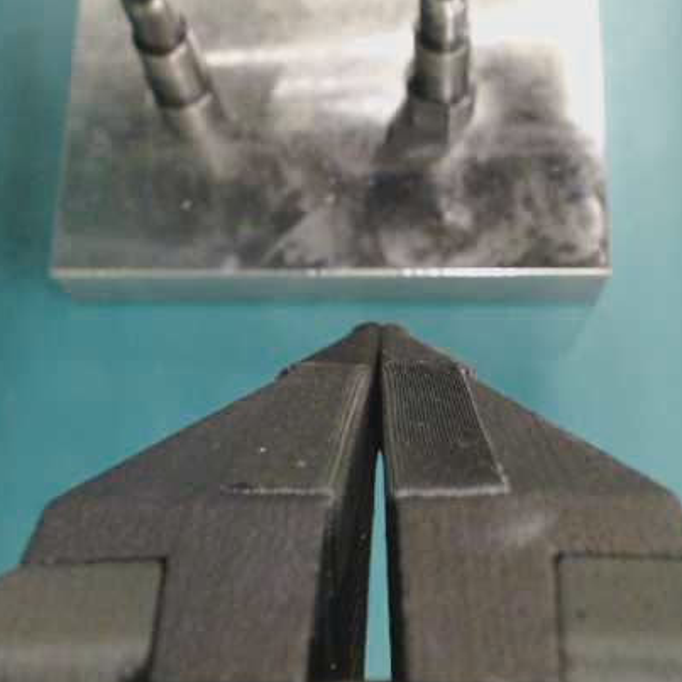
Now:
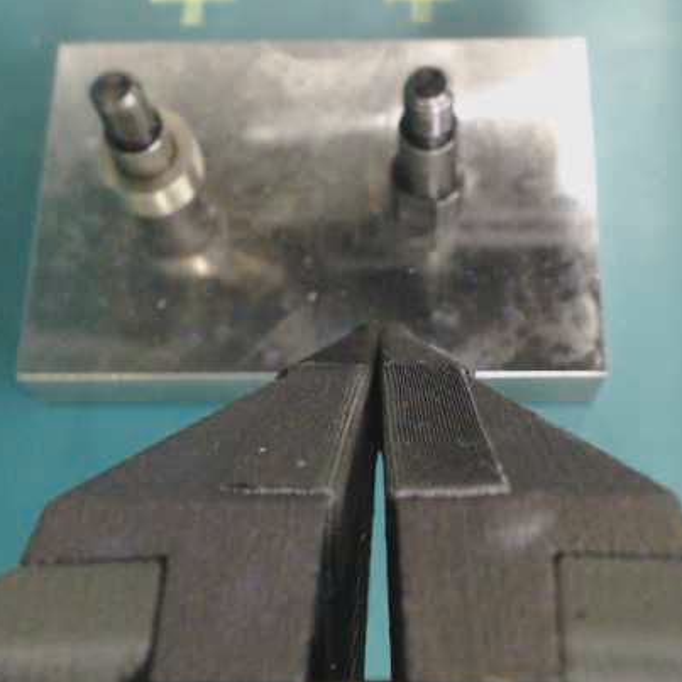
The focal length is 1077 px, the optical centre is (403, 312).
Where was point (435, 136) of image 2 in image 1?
[449, 40]
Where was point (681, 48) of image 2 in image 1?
out of view
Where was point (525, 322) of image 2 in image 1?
[533, 223]
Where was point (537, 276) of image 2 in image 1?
[545, 180]
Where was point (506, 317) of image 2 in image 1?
[515, 218]
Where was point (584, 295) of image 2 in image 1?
[590, 197]
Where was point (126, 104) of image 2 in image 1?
[153, 7]
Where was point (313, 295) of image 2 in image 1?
[331, 197]
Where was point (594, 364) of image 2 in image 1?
[599, 262]
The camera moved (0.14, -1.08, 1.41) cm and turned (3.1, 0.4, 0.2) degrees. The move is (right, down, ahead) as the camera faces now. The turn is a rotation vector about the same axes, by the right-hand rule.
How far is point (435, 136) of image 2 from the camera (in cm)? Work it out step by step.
In image 1: (449, 40)
Lens distortion: small
Corrected for the turn = (449, 40) rotated by (-3.1, -0.4, -0.2) degrees = (440, 101)
Shift in y = 101 - 136 = -35 px
Pixels from centre = 101 - 312 = -211 px
Depth = (focal length * move down - pixels from centre * move ahead) / shift = (1077 * (-1.08) - (-211) * 1.41) / (-35) = (-1163.16 - (-297.51)) / (-35) = -865.65 / (-35) = 24.7 cm
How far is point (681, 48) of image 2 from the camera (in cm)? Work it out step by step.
In image 1: out of view, so can't triangulate
Depth ~ 32.3 cm
